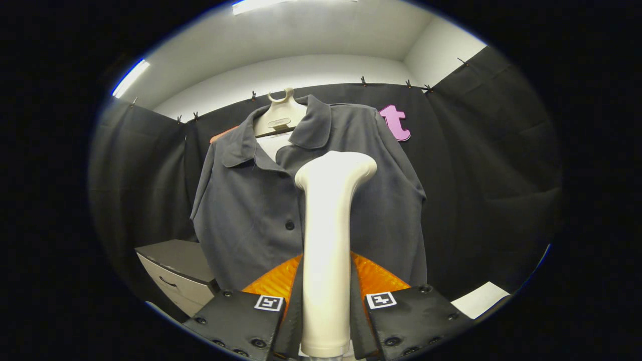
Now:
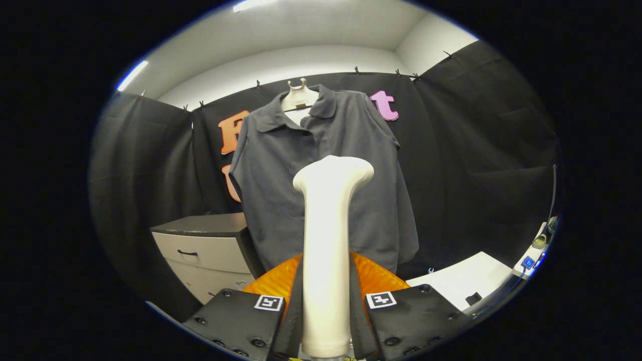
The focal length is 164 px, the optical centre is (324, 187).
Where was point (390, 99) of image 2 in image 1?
[401, 115]
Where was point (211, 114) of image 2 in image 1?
[204, 128]
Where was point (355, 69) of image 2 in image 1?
[361, 80]
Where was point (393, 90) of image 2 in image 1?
[404, 104]
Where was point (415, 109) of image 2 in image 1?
[428, 126]
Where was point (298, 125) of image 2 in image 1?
[272, 161]
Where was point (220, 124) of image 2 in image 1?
[213, 139]
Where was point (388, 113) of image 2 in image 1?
[400, 132]
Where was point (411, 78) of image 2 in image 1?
[423, 90]
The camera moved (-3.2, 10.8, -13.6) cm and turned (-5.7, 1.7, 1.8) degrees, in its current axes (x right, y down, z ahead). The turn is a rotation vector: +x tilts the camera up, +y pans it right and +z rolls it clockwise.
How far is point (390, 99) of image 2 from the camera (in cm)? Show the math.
Match in image 1: (401, 115)
Lens distortion: too large to triangulate
Depth by eye ≈ 94.8 cm
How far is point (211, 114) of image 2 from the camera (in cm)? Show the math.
Match in image 1: (204, 128)
Lens distortion: too large to triangulate
Depth by eye ≈ 100.1 cm
